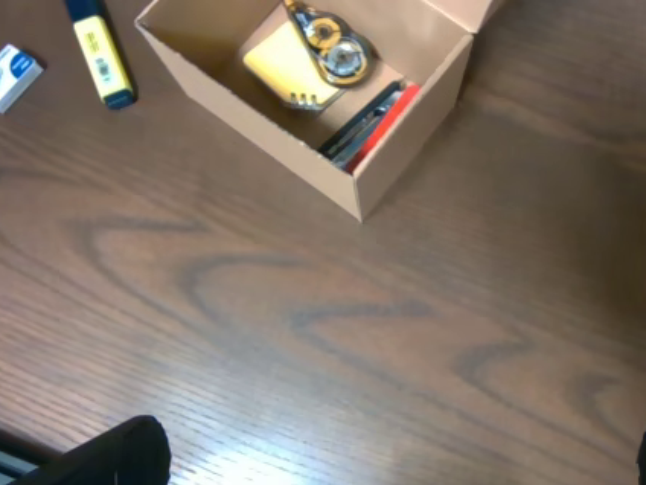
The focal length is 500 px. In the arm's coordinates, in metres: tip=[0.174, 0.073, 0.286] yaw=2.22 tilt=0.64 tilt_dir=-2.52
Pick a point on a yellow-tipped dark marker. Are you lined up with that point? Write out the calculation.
Yellow-tipped dark marker: at (115, 89)
Going straight down, the gripper lands at: (388, 399)
Offset right in the picture ≈ -0.231 m
Offset up in the picture ≈ 0.248 m
Picture right, in the arm's axes = (cos(yaw), sin(yaw)) = (cos(2.22), sin(2.22)) = (-0.605, 0.797)
Picture up, in the arm's axes = (-sin(yaw), cos(yaw)) = (-0.797, -0.605)
Move = offset right × picture right + offset up × picture up = -0.231 × (-0.605, 0.797) + 0.248 × (-0.797, -0.605) = (-0.058, -0.334) m
New position = tip + move = (0.174, 0.073) + (-0.058, -0.334) = (0.116, -0.261) m
Distance to move = √((-0.058)² + (-0.334)²) = 0.339 m
Lined up (within 0.02 m)? 0.339 ≥ 0.02, so no
